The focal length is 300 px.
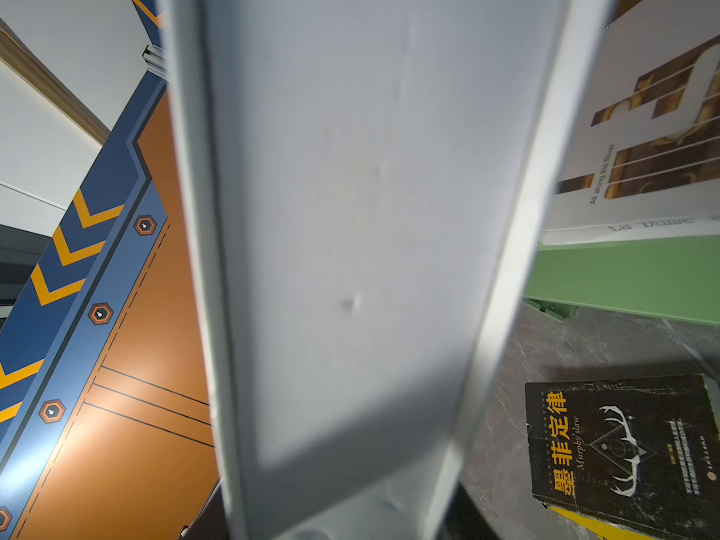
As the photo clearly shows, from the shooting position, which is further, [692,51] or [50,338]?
[50,338]

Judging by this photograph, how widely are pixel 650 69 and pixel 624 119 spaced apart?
0.03m

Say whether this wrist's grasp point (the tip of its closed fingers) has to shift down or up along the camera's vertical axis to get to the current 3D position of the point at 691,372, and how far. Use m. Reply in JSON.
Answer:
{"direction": "down", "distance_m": 0.063}

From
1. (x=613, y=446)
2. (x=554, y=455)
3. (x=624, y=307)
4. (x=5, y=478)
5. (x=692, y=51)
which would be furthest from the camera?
(x=5, y=478)

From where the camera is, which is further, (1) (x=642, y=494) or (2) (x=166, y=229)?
(2) (x=166, y=229)

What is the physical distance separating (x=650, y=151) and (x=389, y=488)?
0.23 m

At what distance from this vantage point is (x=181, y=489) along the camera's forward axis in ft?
2.10

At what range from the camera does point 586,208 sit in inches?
8.32

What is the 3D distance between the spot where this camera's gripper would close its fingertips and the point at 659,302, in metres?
0.37

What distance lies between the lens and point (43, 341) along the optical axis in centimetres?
57.9

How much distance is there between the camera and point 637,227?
18.8 centimetres

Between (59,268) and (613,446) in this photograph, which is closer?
(613,446)

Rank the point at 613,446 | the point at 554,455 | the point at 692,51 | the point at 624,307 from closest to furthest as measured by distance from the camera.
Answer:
1. the point at 692,51
2. the point at 624,307
3. the point at 613,446
4. the point at 554,455

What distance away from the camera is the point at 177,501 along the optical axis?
2.093ft

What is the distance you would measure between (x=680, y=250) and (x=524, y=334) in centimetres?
32.4

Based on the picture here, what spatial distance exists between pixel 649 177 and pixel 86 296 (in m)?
0.86

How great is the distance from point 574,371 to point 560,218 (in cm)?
37.9

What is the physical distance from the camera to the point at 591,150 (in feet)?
0.73

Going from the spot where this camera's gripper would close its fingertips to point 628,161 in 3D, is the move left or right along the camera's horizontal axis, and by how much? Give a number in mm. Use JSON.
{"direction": "right", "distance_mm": 172}

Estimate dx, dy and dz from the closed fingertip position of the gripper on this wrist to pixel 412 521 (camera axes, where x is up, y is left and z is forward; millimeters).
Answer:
(-1, -19, -30)

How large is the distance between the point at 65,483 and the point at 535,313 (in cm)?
98.5

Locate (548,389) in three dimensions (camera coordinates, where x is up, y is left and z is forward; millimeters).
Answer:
(-168, -282, 483)

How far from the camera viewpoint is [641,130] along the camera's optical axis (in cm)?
19.5

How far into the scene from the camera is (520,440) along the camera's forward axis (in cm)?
53.8

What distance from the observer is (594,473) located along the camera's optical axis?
0.40 m

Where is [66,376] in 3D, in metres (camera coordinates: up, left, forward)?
(-0.206, 0.606, 0.588)

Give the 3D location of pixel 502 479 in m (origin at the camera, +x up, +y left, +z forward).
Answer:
(-0.331, -0.238, 0.540)
